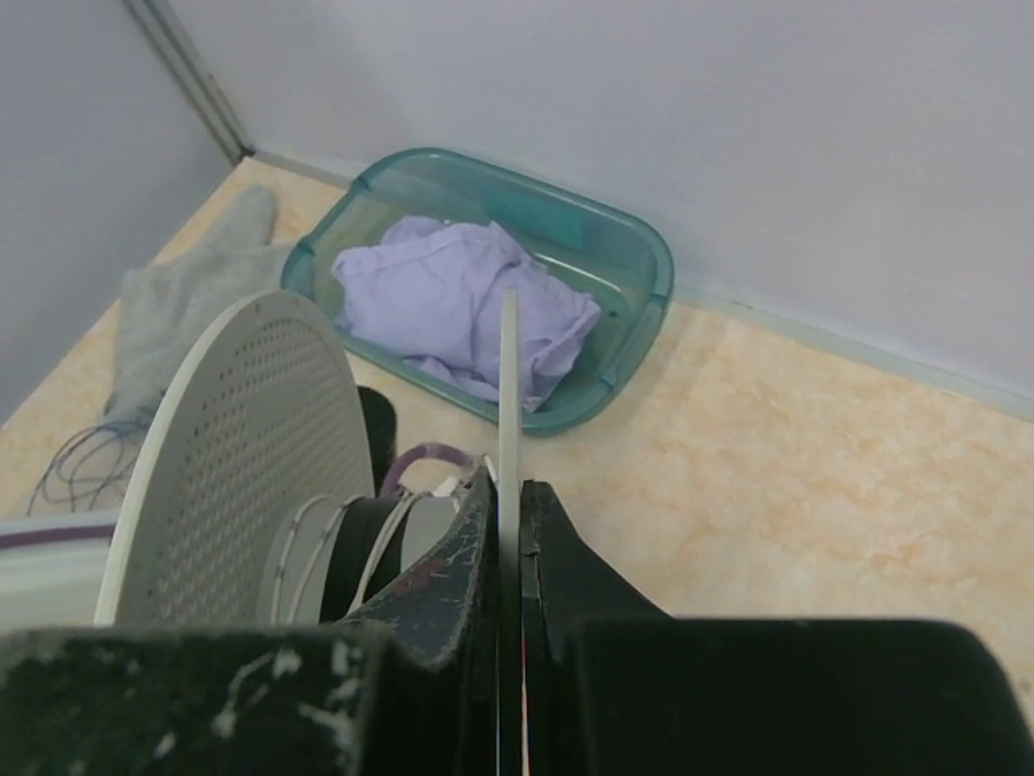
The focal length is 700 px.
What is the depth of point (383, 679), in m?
0.035
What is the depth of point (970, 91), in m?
0.451
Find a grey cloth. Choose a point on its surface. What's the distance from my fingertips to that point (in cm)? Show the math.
Where the fingertips would meet: at (519, 489), depth ≈ 14.9 cm
Grey cloth: at (178, 291), depth ≈ 78.7 cm
Forward = object depth − fingertip depth = 78.7 − 14.9 = 63.8 cm
Right of the fingertips ≈ -40.4 cm
Down from the fingertips ≈ -13.5 cm
Straight-line distance = √(forward² + right² + down²) = √(63.8² + (-40.4)² + (-13.5)²) = 76.7 cm
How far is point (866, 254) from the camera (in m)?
0.603
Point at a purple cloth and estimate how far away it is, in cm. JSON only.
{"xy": [425, 282], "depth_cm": 66.0}
